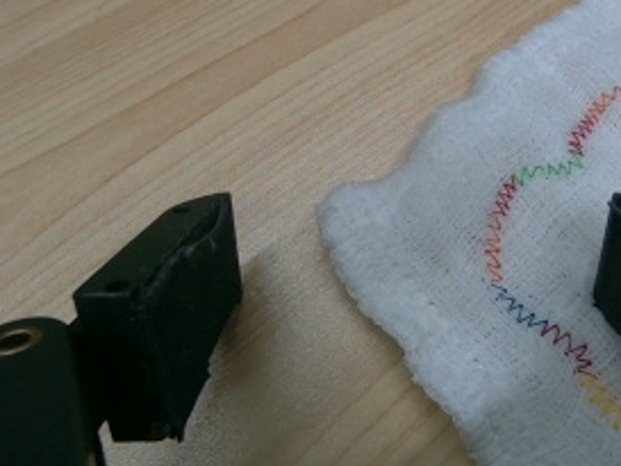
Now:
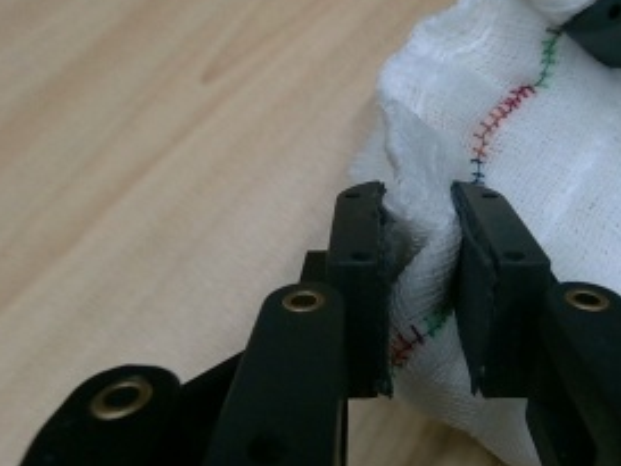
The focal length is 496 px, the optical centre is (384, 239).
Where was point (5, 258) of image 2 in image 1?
[342, 0]
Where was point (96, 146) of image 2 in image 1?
out of view
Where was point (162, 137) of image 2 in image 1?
out of view
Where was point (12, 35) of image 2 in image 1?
out of view
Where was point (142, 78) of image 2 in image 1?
out of view
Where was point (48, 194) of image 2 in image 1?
out of view
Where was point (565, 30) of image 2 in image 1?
moved
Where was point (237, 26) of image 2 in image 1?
out of view
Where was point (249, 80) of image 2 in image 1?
out of view
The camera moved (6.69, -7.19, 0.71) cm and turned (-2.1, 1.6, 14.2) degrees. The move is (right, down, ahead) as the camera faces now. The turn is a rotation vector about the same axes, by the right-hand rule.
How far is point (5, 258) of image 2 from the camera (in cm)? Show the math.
In image 1: (342, 0)
Lens distortion: small
Corrected for the turn = (342, 0) rotated by (2.1, -1.6, -14.2) degrees = (266, -4)
Parallax in y = -4 - 258 = -262 px
Pixels from centre = -4 - 239 = -243 px
Depth = (focal length · move down - pixels from centre · move ahead) / parallax = (496 · (-7.19) - (-243) · 0.71) / (-262) = (-3566.24 - (-172.53)) / (-262) = -3393.71 / (-262) = 13.0 cm
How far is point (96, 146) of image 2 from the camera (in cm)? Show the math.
In image 1: out of view, so can't triangulate
Depth by eye ≈ 13.9 cm
